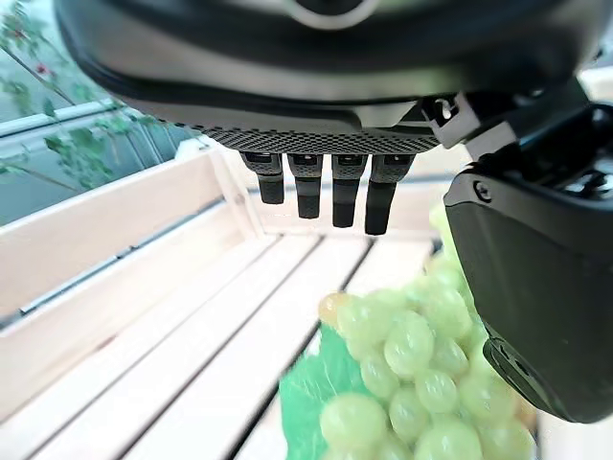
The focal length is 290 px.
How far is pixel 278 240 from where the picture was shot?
36.8cm

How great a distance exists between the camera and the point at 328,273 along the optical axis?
0.284m

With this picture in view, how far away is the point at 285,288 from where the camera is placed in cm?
27.7

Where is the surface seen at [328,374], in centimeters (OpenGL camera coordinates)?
(0.3, -7.0, -15.2)

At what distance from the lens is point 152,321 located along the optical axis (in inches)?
10.87

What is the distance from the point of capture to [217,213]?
0.362m

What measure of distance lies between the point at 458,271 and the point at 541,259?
96 mm

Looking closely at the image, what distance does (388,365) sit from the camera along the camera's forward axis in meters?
0.123

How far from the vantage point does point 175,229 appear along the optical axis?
0.323 m

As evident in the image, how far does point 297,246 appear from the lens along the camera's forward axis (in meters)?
0.340

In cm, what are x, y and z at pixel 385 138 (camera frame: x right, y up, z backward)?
(1.8, 2.8, -8.2)

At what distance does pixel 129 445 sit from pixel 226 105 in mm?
215

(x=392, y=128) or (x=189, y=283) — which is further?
(x=189, y=283)

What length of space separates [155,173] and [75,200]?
78 millimetres

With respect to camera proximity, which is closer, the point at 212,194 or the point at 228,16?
the point at 228,16

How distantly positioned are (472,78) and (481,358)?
10.9 centimetres

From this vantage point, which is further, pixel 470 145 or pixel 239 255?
pixel 239 255
